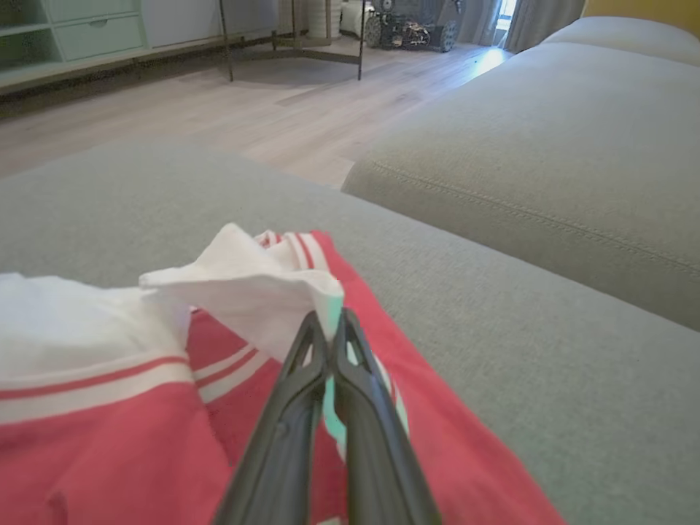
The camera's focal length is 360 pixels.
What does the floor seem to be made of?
It looks like light wood or wood-look planks.
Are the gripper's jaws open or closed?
Closed, pinching white fabric
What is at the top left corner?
A pale green cabinet with drawers
Depth estimate for point (487, 255), please. Give it in metres. No need to be exact.
0.27
Is the camera more than 0.08m away from the garment located at (253, 288)?
Yes
